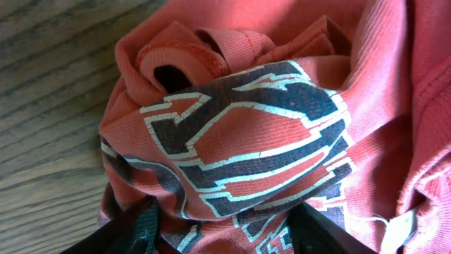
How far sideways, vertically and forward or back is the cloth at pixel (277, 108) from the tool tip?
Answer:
Right 0.6 inches, then up 2.0 inches, then back 0.5 inches.
